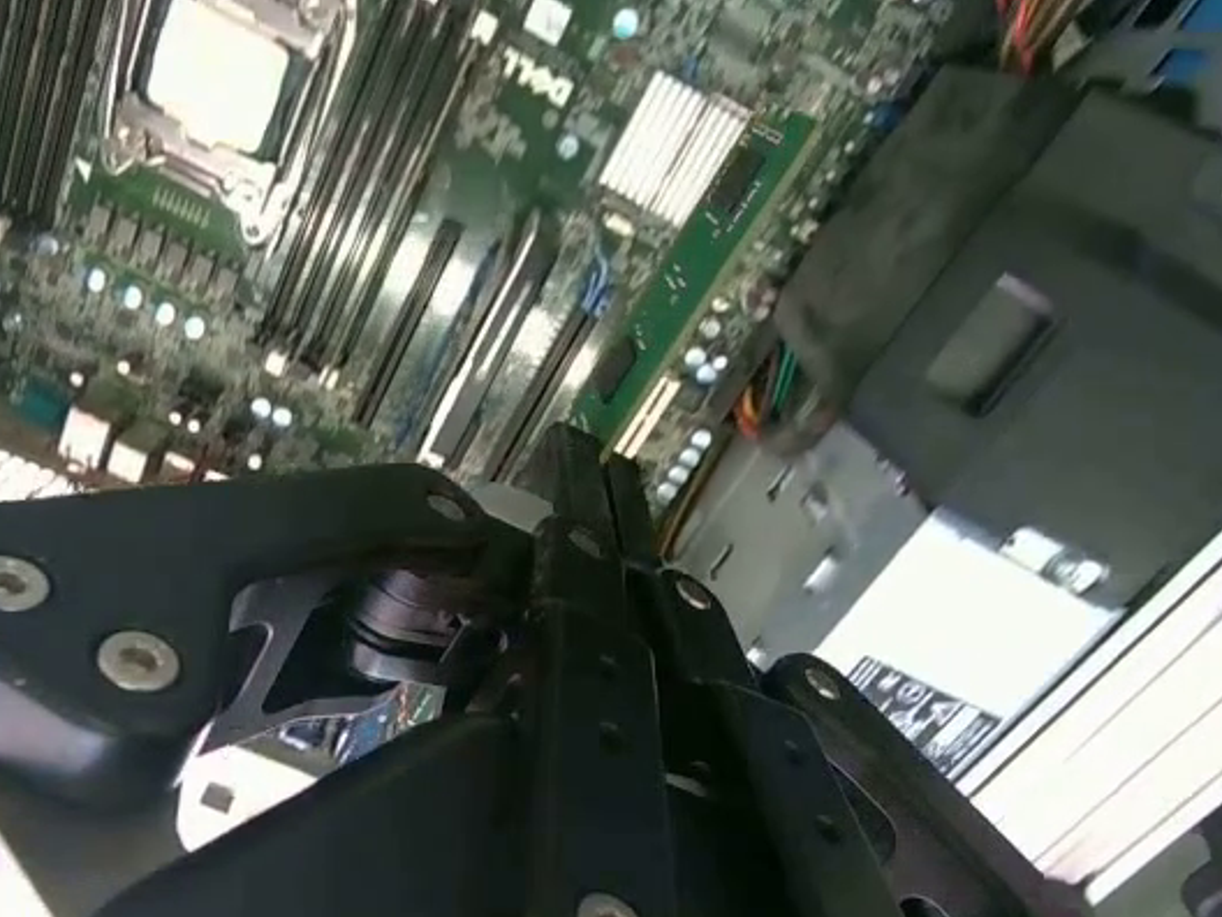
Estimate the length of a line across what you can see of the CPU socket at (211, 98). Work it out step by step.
Real span ≈ 7.6 cm
Edges: (115, 83), (325, 117)
Span in pixels = √((325 − 115)² + (117 − 83)²) = 213 px
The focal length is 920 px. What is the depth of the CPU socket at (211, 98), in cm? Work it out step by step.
Distance from the camera = focal length × real span / span in pixels = 920 × 7.6 / 213 = 32.8 cm
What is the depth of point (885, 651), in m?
0.260
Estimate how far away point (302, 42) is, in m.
0.315
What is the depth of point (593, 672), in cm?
9.3
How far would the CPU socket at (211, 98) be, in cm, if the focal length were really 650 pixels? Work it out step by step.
Distance from the camera = focal length × real span / span in pixels = 650 × 7.6 / 213 = 23.2 cm
